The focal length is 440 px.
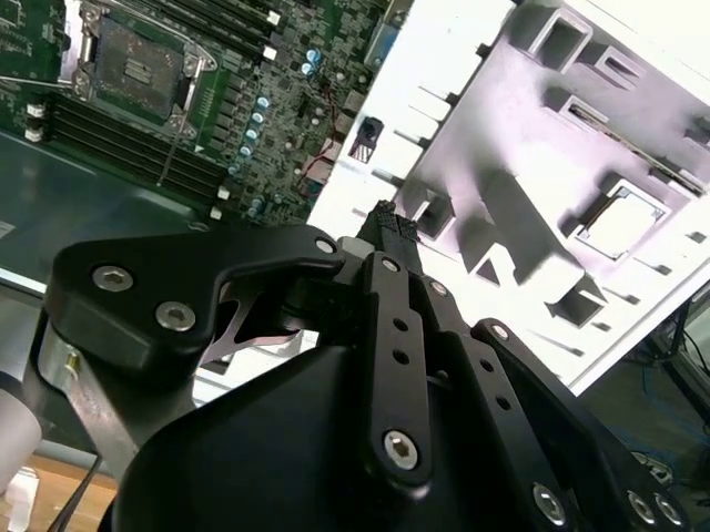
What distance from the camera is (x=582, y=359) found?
478 mm

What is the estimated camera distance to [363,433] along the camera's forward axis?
0.063 meters

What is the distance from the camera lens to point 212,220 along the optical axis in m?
0.374

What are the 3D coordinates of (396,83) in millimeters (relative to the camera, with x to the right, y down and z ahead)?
(18, -73, 178)

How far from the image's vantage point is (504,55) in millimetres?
318

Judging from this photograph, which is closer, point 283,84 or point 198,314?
point 198,314

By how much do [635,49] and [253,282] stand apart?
35.0 cm

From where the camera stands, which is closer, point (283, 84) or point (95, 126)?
point (283, 84)

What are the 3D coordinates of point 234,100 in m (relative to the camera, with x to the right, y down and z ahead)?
(-0.087, -0.120, 0.322)

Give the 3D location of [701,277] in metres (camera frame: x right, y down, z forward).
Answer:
(0.334, 0.013, 0.416)

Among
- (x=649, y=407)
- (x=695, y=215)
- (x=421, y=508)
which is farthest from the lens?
(x=649, y=407)

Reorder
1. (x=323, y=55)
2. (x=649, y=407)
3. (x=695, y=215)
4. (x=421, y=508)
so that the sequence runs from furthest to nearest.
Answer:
(x=649, y=407)
(x=695, y=215)
(x=323, y=55)
(x=421, y=508)

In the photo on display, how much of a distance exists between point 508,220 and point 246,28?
22.9 centimetres

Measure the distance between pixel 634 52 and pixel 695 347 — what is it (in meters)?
1.110

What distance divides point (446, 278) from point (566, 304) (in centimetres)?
11.6

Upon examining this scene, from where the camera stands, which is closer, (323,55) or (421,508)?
(421,508)

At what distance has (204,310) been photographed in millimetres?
77

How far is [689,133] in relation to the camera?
338 millimetres

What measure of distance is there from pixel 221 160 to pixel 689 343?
4.178ft

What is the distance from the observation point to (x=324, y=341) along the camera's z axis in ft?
0.361

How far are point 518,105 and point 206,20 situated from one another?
235 mm

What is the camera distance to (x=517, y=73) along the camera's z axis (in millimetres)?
324

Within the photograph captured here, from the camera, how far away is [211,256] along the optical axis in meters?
0.091
